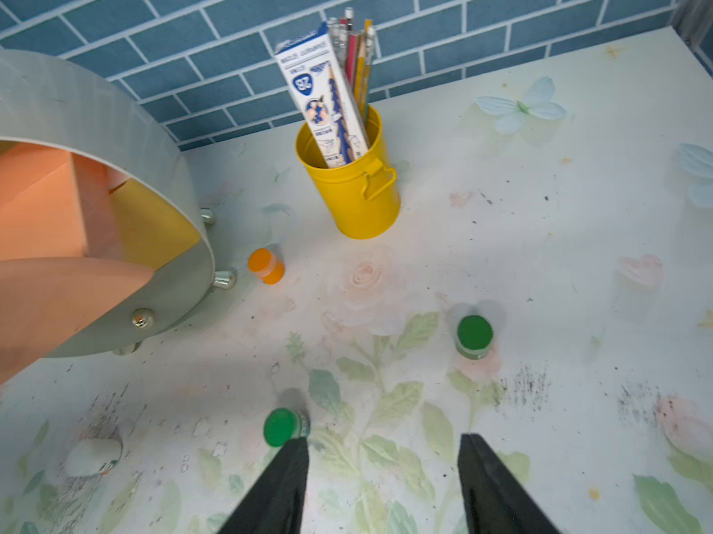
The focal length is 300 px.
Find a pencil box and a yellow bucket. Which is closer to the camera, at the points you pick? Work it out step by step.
Pencil box: pixel (318, 87), depth ≈ 26.8 cm
Yellow bucket: pixel (357, 188), depth ≈ 31.9 cm
Comparison: 26.8 < 31.9
Answer: pencil box
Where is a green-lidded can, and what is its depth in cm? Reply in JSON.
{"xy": [286, 425], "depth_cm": 28.4}
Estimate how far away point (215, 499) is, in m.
0.30
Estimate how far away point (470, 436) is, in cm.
9.1
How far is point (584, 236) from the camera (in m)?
0.33
